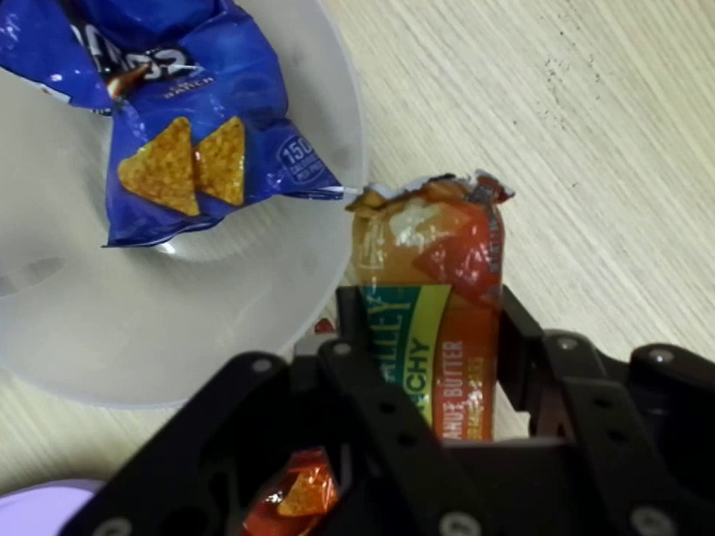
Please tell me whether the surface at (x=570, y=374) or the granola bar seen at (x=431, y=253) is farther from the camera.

The granola bar seen at (x=431, y=253), by depth.

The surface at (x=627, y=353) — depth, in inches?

Approximately 11.5 inches.

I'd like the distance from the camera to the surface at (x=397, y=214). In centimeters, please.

Its depth is about 15.0 centimeters.

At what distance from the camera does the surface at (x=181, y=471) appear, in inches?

It's roughly 3.4 inches from the lens.

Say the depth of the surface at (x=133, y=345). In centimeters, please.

24.5 centimeters, roughly.

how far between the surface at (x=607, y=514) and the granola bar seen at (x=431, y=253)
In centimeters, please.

Looks like 8.4 centimeters.

